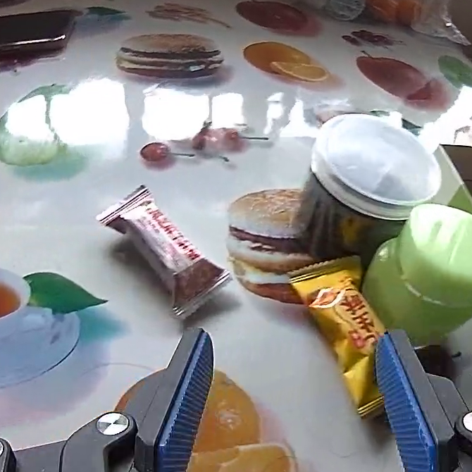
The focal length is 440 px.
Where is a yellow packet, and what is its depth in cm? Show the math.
Position in the image: (347, 328)
Endpoints: (329, 347), (379, 320)
Size in pixels = sqrt((379 - 329)**2 + (347 - 320)**2) = 57 px
True size ~ 2.7 cm
Distance = focal length * true size / size in pixels = 440 * 2.7 / 57 = 20.8 cm
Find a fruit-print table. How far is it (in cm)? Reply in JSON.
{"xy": [69, 124], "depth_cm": 26.5}
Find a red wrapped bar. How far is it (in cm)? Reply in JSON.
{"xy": [168, 244], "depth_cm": 20.3}
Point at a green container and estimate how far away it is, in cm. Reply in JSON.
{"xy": [435, 272], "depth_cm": 17.5}
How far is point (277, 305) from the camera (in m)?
0.218
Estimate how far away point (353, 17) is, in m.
0.479
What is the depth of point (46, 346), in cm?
17.3
